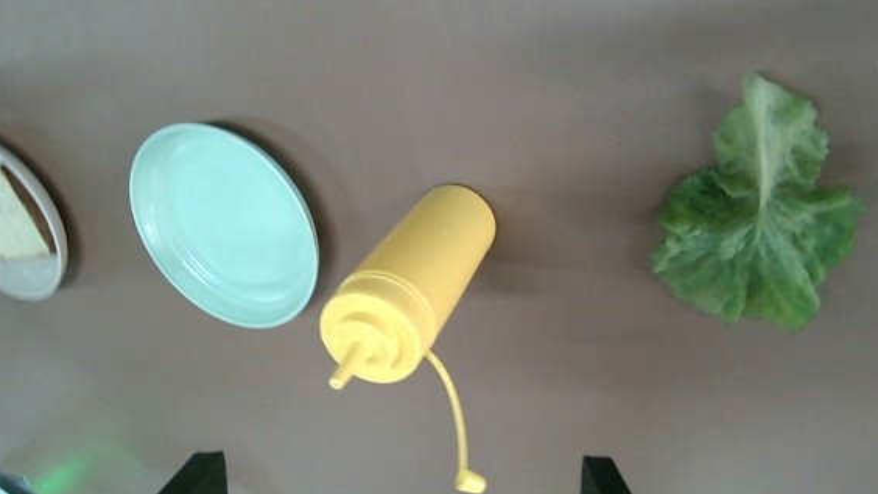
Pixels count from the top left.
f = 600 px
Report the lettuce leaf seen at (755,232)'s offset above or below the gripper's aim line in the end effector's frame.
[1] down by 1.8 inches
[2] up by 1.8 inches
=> [2]
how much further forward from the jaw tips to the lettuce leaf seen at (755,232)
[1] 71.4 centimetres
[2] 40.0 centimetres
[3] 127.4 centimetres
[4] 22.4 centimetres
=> [4]
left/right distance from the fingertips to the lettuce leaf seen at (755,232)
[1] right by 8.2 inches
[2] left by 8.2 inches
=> [1]
